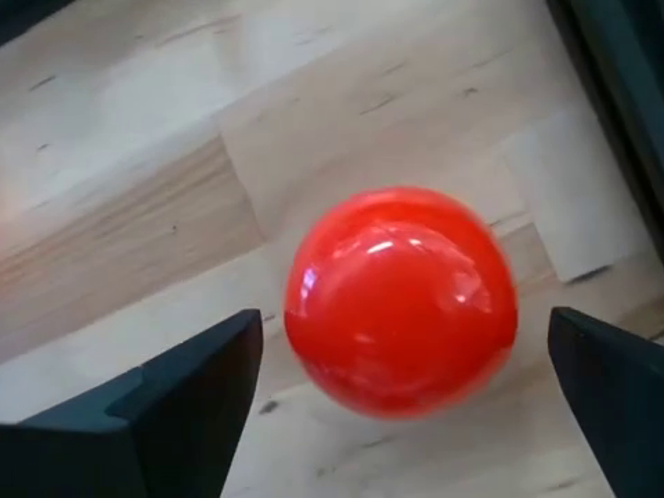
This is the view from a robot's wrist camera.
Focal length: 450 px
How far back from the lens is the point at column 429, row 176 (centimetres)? 12.8 centimetres
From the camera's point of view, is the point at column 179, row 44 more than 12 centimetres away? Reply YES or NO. YES
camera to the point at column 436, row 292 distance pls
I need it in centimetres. 9.2 centimetres
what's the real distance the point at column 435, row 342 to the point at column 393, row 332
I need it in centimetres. 0.9 centimetres
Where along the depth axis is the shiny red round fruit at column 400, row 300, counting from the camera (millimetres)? 93 millimetres
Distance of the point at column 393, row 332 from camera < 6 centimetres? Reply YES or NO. NO
